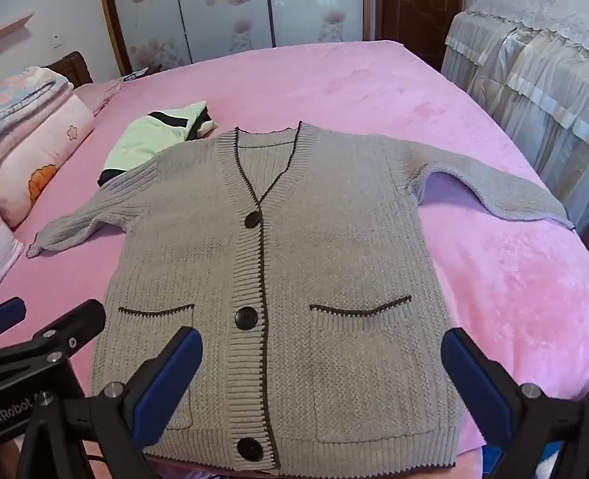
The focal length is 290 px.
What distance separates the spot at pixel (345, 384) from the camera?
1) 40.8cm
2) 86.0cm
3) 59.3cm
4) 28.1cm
4)
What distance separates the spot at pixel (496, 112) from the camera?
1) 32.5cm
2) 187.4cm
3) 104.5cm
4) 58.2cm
3)
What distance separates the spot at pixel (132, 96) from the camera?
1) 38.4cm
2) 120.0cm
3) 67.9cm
2)
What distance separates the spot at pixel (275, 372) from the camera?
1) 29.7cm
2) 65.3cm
1)
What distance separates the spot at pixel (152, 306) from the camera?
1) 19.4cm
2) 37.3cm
2)
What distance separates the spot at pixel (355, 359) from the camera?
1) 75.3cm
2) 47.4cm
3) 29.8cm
3)
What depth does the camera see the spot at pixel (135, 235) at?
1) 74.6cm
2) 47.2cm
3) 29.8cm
2)
